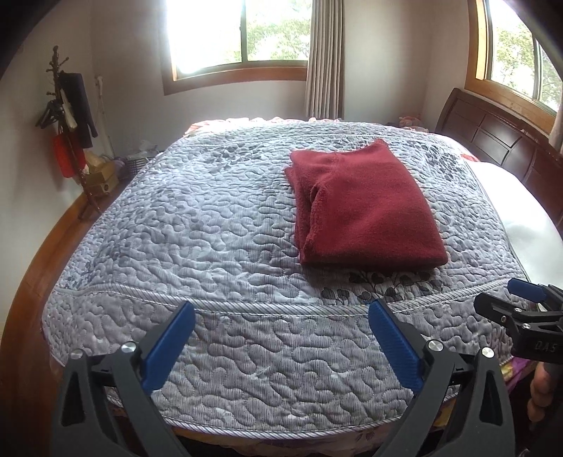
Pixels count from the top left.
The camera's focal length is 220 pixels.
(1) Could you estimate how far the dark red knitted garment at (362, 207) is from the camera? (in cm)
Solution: It's roughly 26.9 cm from the lens.
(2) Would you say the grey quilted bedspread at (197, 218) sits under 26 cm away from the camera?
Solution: No
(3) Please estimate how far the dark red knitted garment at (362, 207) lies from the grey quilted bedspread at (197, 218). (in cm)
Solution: roughly 25.2 cm
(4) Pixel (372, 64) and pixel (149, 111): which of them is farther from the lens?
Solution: Pixel (149, 111) sits farther back.
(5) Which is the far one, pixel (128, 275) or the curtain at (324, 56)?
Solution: The curtain at (324, 56), it's more distant.
